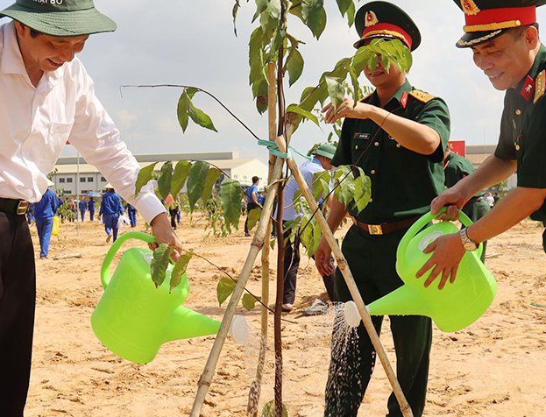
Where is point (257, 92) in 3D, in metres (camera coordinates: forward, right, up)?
(2.06, -0.05, 0.36)

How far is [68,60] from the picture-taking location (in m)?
2.23

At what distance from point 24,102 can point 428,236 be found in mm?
1497

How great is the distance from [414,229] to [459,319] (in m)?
0.38

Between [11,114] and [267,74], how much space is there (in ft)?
2.79

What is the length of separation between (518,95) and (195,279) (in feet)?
25.7

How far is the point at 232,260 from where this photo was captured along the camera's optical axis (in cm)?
1236

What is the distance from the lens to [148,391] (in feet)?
14.3

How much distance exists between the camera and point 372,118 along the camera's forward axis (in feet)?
8.42

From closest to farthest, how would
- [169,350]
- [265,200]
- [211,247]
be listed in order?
[265,200]
[169,350]
[211,247]

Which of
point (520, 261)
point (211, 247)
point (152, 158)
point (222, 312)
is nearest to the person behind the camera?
point (222, 312)

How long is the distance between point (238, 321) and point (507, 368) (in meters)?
3.23

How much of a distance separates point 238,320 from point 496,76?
126 centimetres

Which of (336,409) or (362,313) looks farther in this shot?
(336,409)

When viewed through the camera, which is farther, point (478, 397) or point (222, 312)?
point (222, 312)

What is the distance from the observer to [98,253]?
14145 mm

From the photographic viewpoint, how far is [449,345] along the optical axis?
5464 mm

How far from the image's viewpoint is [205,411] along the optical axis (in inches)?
156

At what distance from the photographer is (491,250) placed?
507 inches

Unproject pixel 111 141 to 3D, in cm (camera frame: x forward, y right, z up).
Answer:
(274, -66, 27)

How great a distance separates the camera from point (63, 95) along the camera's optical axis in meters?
2.43

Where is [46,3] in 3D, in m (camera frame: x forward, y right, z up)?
(2.16, -0.72, 0.66)
